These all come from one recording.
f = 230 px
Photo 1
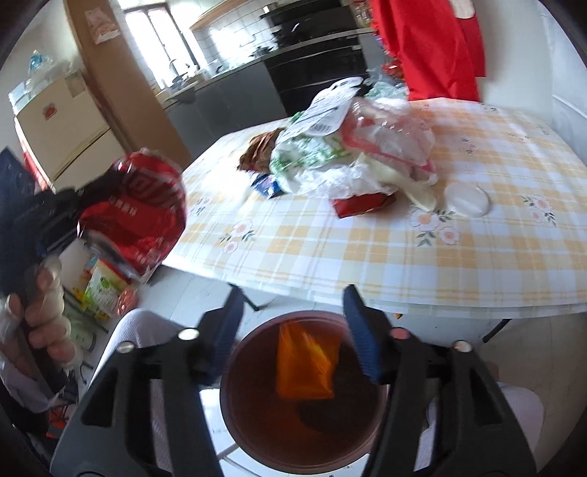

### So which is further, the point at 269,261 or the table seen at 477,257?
point at 269,261

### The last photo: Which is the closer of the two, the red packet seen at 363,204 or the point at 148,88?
red packet seen at 363,204

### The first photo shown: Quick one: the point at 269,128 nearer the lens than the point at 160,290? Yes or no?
yes

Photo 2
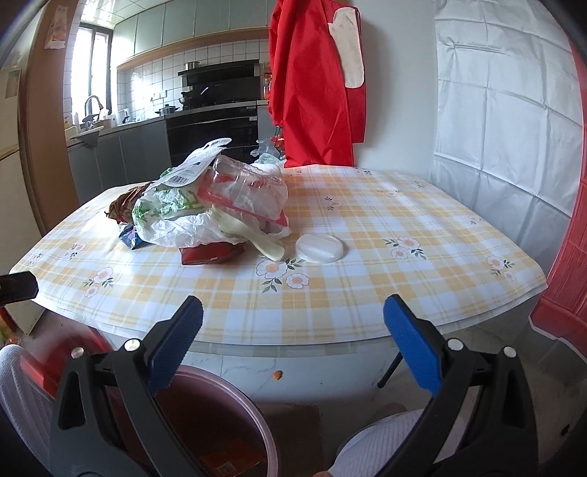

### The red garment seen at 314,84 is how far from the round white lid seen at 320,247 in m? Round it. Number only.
0.52

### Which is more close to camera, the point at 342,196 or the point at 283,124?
point at 342,196

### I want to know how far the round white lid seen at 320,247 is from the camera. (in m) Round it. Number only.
0.31

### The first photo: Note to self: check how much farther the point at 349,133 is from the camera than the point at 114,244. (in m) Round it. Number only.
0.14

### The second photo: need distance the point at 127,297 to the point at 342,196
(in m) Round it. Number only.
0.45

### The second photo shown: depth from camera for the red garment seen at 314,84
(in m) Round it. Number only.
0.55

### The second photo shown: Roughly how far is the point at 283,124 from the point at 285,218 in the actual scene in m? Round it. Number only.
0.41

